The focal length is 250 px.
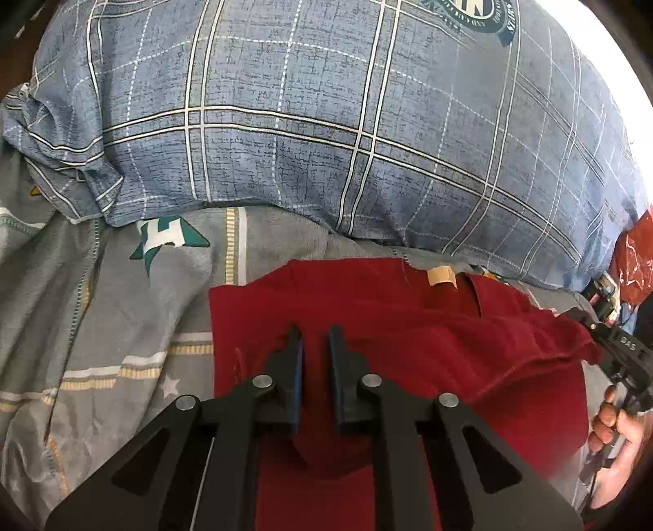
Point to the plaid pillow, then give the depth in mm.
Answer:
[326,121], 183 mm

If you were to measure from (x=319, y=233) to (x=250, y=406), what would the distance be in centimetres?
18.3

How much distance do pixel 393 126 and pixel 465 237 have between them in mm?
165

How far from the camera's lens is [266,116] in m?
0.176

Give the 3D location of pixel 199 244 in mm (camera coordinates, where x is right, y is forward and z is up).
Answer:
(-92, 184, 18)

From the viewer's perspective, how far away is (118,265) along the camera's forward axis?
0.189 m

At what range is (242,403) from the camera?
0.065 m

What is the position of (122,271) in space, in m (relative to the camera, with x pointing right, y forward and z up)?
(-0.181, 0.186, -0.005)

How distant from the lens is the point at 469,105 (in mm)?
175

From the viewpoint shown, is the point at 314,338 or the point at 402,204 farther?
the point at 402,204

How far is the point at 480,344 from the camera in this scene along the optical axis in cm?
11.9

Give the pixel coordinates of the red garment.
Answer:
(408, 327)

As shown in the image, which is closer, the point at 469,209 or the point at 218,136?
the point at 218,136

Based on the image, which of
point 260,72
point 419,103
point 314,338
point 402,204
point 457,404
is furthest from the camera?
point 402,204

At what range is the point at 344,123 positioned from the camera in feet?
0.604

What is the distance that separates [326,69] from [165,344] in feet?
0.785

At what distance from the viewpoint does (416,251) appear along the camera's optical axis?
0.280 m

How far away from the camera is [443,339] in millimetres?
123

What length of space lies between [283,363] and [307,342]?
0.026 metres
